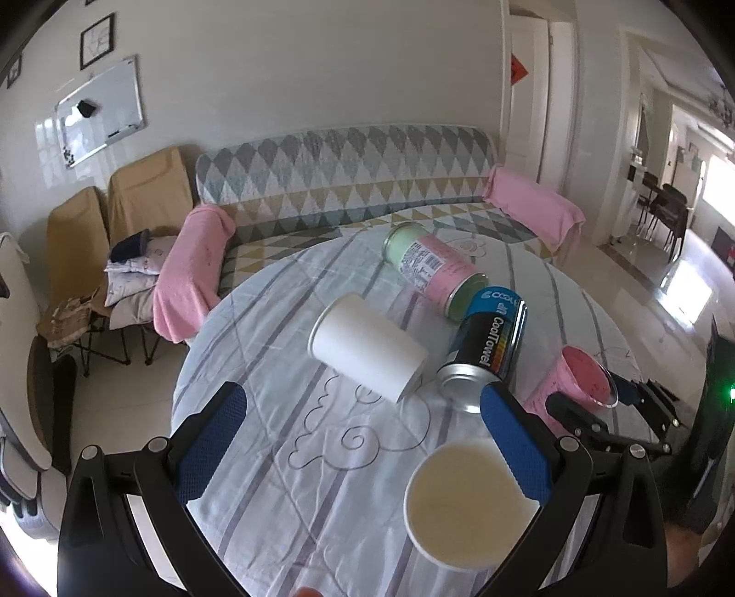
**What depth would a depth sensor at the camera report for the surface at x=303, y=351, in millimetres? Format: JSON**
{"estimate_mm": 283}

**distance from camera to the surface at x=450, y=112, in millimetres? Format: JSON**
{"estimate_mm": 1328}

**Please tell me the depth of the surface at x=146, y=207 as seen from the camera. Measure in millimetres. Format: JSON**
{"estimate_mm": 1039}

**Guess how far the surface at x=248, y=107 is from the lens. Measure in millimetres. Format: JSON**
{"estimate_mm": 1029}

